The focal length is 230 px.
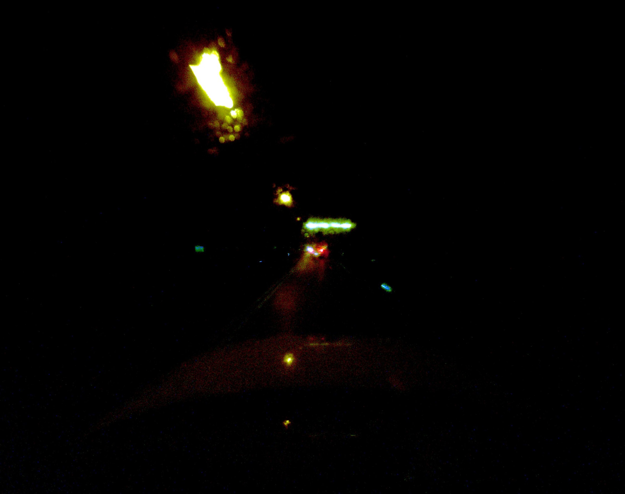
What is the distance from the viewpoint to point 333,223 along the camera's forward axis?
38.1 metres

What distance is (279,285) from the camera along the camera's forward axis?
9360 millimetres

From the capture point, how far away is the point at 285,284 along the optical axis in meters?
9.77

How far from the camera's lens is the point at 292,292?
26.4 feet

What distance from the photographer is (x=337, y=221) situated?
125 ft

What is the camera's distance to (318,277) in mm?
37865

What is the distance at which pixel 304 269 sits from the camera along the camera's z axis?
125ft

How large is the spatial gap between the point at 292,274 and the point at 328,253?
82.2ft

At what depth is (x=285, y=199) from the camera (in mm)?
16458

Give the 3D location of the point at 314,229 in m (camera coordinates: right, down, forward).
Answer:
(-0.45, -2.59, 38.14)

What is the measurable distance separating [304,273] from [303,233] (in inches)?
255

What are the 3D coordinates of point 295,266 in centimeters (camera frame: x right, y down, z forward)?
(-172, 163, 1852)

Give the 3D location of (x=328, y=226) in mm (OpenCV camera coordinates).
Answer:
(1941, -3146, 38088)

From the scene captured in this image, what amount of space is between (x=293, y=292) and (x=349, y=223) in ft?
102

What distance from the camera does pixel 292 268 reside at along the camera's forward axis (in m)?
16.8
